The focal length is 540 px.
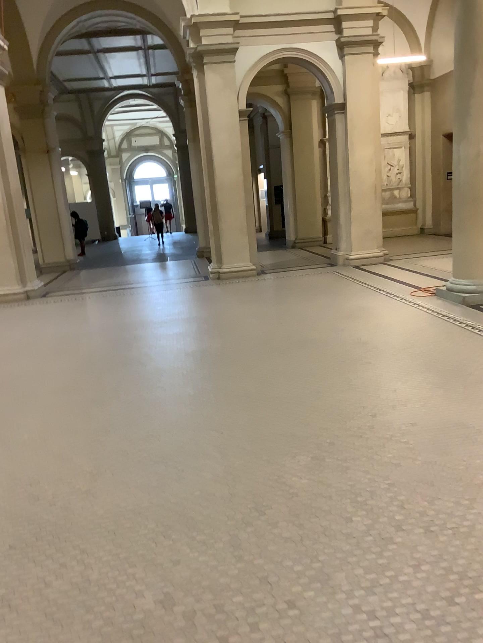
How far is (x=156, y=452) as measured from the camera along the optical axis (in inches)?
133

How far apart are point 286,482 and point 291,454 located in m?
0.32

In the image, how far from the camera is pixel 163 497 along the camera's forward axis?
2861 mm

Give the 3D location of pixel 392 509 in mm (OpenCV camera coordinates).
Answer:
(736, 947, 2594)

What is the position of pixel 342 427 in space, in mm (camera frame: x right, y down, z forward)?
(669, 742, 3527)

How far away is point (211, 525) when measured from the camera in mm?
2582

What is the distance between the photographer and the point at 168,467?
318 centimetres

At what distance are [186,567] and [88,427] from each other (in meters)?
1.80

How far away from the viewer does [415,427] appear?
136 inches

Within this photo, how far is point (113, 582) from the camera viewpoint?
2.25 metres

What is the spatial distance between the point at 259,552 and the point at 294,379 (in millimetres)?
2221

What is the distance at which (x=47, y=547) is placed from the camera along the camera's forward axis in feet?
8.30

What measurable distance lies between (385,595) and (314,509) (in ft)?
2.02

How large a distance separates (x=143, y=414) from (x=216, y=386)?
2.34 feet

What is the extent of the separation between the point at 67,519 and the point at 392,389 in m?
2.50

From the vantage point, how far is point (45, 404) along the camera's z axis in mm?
4352

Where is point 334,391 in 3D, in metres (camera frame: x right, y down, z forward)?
(0.73, 0.60, 4.14)

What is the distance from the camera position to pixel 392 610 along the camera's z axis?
1988mm
